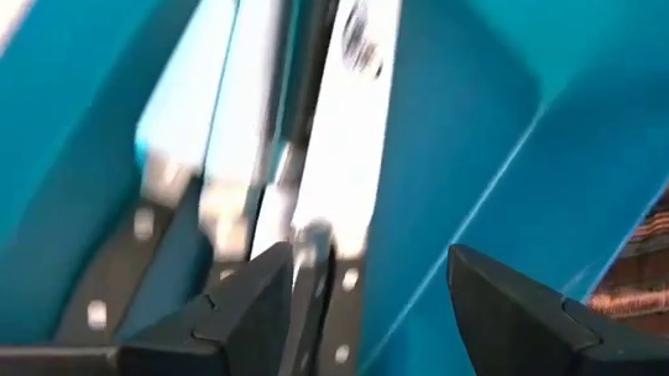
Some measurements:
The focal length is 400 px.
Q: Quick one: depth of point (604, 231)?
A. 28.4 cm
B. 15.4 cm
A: B.
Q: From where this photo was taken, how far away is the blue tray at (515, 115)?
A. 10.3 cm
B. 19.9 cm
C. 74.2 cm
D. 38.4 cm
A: B.
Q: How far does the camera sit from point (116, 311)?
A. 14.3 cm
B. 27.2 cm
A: A.
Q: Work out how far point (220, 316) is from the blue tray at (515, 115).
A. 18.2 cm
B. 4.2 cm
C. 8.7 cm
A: A.
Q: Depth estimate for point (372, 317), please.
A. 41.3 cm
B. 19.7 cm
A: B.
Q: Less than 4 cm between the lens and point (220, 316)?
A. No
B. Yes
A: A.
